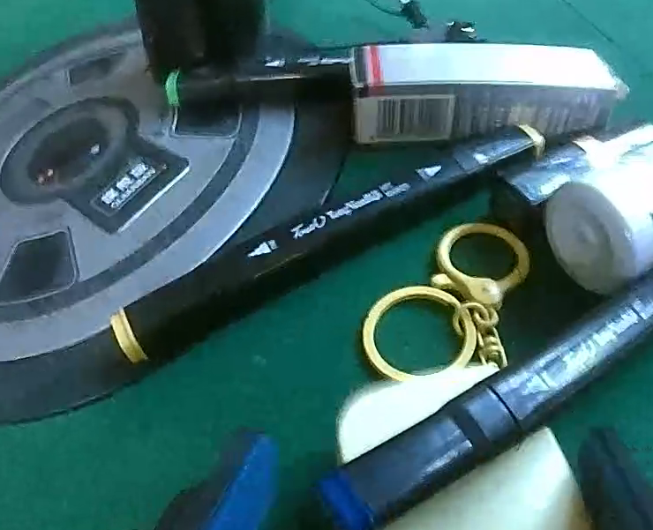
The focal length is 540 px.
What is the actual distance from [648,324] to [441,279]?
58 mm

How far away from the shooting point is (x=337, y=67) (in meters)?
0.20

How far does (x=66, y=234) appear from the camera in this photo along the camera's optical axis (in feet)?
0.58

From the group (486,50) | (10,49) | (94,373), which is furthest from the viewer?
(10,49)

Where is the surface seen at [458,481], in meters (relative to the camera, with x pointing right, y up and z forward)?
(0.025, -0.042, 0.097)

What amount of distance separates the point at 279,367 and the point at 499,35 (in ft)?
0.63

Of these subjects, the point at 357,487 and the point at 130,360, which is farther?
the point at 130,360

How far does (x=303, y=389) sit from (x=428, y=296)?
4.2cm

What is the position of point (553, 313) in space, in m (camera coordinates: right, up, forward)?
(0.063, -0.013, 0.142)

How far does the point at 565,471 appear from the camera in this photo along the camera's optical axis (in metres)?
0.10

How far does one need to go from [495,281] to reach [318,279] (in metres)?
0.05

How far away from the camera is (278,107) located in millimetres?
205

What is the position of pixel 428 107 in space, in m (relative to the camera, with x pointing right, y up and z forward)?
(0.032, 0.053, 0.172)

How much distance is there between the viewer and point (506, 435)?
9.9 centimetres

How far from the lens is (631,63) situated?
222mm

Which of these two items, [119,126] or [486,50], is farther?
[119,126]

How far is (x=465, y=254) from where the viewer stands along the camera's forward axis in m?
0.16

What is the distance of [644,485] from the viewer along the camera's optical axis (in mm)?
77

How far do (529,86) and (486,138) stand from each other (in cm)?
2.4

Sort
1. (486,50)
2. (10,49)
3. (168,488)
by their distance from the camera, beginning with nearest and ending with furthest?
(168,488), (486,50), (10,49)

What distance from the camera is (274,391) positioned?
5.39 inches

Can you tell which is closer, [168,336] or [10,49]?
[168,336]
